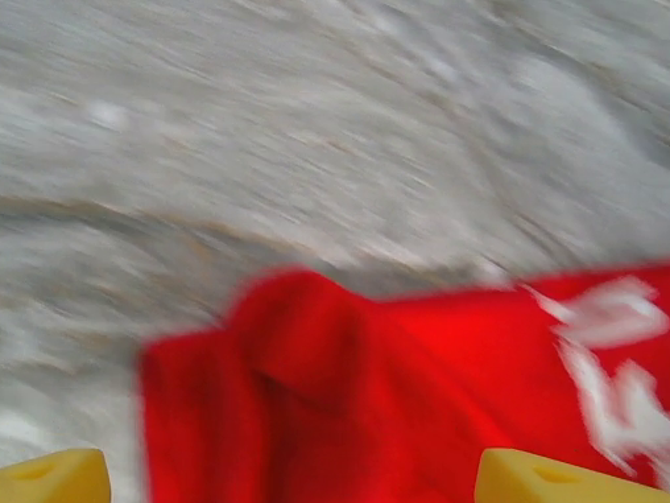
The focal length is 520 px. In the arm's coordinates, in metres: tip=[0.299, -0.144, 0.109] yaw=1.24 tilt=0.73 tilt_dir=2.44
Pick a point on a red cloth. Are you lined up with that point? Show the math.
Red cloth: at (321, 427)
Where the gripper would land if lowered vertically: (209, 442)
Offset right in the image ≈ 0.034 m
Offset up in the image ≈ 0.005 m
Image right, in the arm's axes = (cos(yaw), sin(yaw)) = (cos(1.24), sin(1.24)) = (0.325, 0.946)
Image up, in the arm's axes = (-sin(yaw), cos(yaw)) = (-0.946, 0.325)
Move = offset right × image right + offset up × image up = 0.034 × (0.325, 0.946) + 0.005 × (-0.946, 0.325) = (0.006, 0.034) m
Target = tip + move = (0.299, -0.144) + (0.006, 0.034) = (0.305, -0.110) m
Length of the move = √(0.006² + 0.034²) = 0.035 m
Lined up (within 0.02 m)? 0.035 ≥ 0.02, so no
